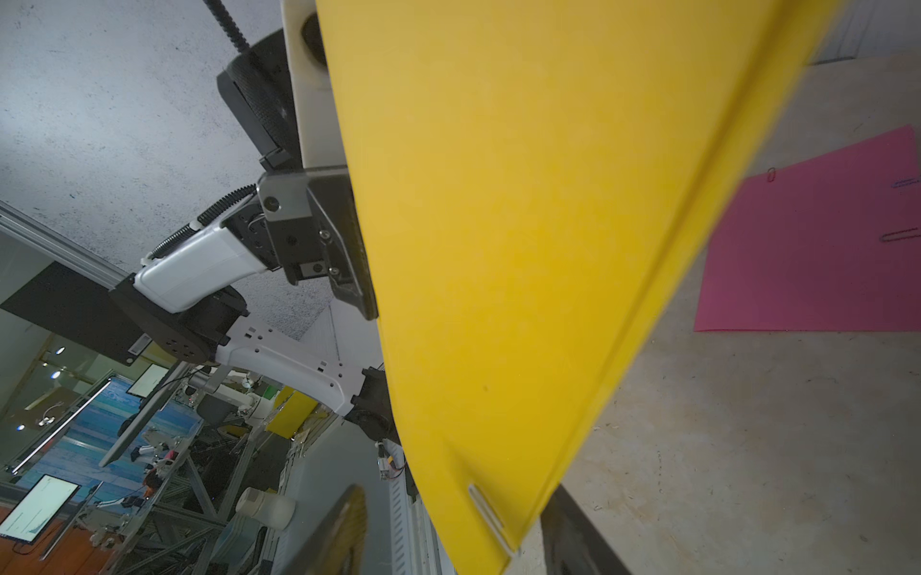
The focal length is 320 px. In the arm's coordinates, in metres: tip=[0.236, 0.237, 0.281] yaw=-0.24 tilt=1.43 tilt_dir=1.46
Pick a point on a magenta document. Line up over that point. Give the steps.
Magenta document: pixel (817, 248)
Going straight down, the gripper lands: below the image
Offset right in the image: about 0.218 m
Offset up in the image: about 0.226 m
Image right, in the arm's axes = (cos(yaw), sin(yaw)) = (cos(-0.24), sin(-0.24)) = (0.971, -0.238)
Image up, in the arm's axes = (-sin(yaw), cos(yaw)) = (0.238, 0.971)
Move = offset right * image right + offset up * image up = 0.218 * (0.971, -0.238) + 0.226 * (0.238, 0.971) = (0.265, 0.168) m
Target = tip + move = (0.236, 0.237) + (0.265, 0.168) = (0.501, 0.405) m
Length of the move = sqrt(0.265^2 + 0.168^2) = 0.314 m
Lined up before moving (within 0.02 m)? 0.314 >= 0.02, so no
